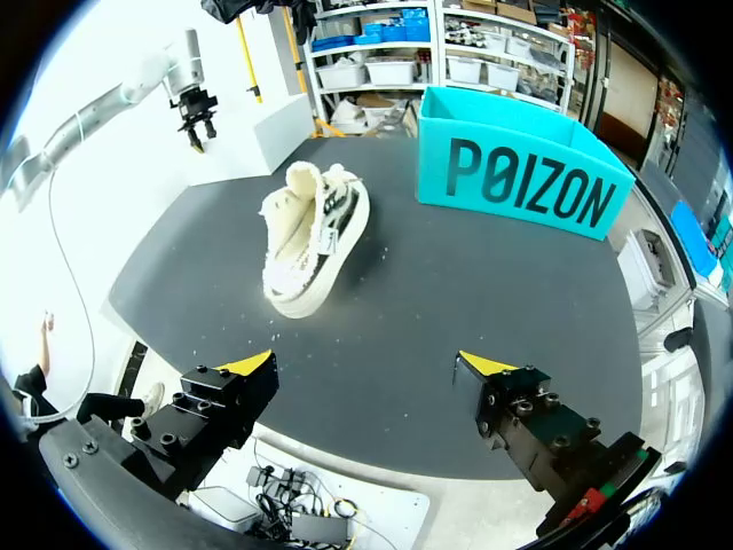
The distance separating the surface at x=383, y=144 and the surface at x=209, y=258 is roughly 0.48m.
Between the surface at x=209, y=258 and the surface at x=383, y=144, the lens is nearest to the surface at x=209, y=258.
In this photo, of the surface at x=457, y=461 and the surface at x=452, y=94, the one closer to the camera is the surface at x=457, y=461.
